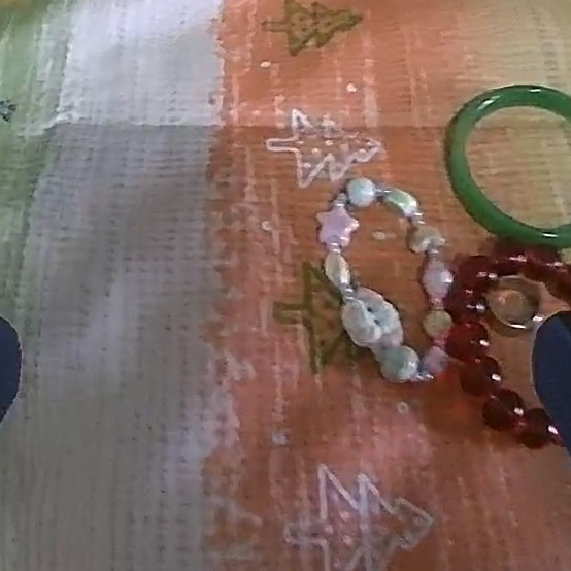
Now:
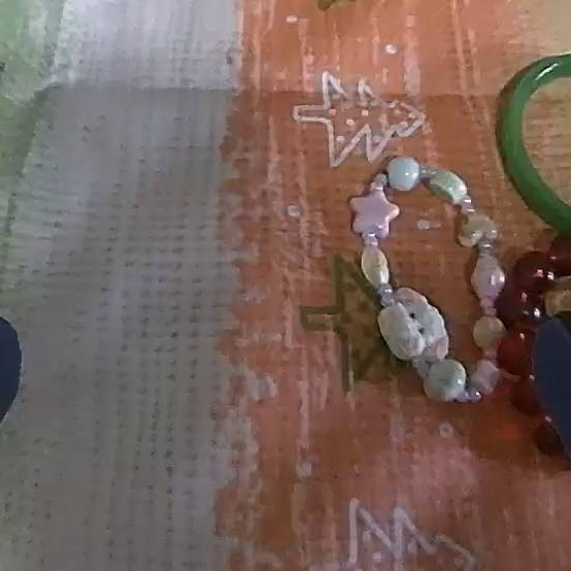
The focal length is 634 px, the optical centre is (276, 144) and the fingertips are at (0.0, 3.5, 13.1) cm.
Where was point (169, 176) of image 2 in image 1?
[160, 197]
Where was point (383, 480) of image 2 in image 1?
[348, 449]
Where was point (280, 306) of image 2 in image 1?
[257, 303]
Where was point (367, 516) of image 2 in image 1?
[334, 480]
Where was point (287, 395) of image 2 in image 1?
[263, 376]
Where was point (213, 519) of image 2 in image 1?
[201, 482]
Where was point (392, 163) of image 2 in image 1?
[351, 184]
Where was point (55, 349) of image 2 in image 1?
[63, 342]
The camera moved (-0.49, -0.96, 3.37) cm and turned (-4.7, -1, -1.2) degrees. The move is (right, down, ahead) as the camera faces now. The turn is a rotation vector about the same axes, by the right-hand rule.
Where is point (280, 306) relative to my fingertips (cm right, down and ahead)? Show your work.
Same point in image 1: (257, 303)
Lens distortion: small
Without the rotation = (257, 303) rotated by (4.7, 1, 1.2) degrees = (266, 248)
Disparity in y = 248 - 306 = -58 px
Pixels from centre = 248 - 144 = 104 px
Depth = (focal length × move down - pixels from centre × move ahead) / disparity = (634 × (-0.96) - 104 × 3.37) / (-58) = (-608.64 - 350.48) / (-58) = -959.12 / (-58) = 16.5 cm
Right of the camera = (x - centre x) × depth / focal length = (280 - 276) × 16.5 / 634 = 0.1 cm
Down from the camera = (y - centre y) × depth / focal length = (306 - 144) × 16.5 / 634 = 4.2 cm
Offset = (right, down, depth) - fingertips = (0.1, 4.2, 16.5) - (0.0, 3.5, 13.1) = (0.1, 0.7, 3.4) cm
Would closing now pinch that exact spot? no
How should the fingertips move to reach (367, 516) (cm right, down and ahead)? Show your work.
Same point in image 1: (334, 480)
Lens distortion: too large to triangulate
Estimated depth ≈ 13.8 cm
Right of the camera ≈ 2.3 cm
Down from the camera ≈ 9.3 cm
Offset = (right, down, depth) - fingertips = (2.3, 9.3, 13.8) - (0.0, 3.5, 13.1) = (2.3, 5.8, 0.7) cm
Would closing now pinch that exact spot? no
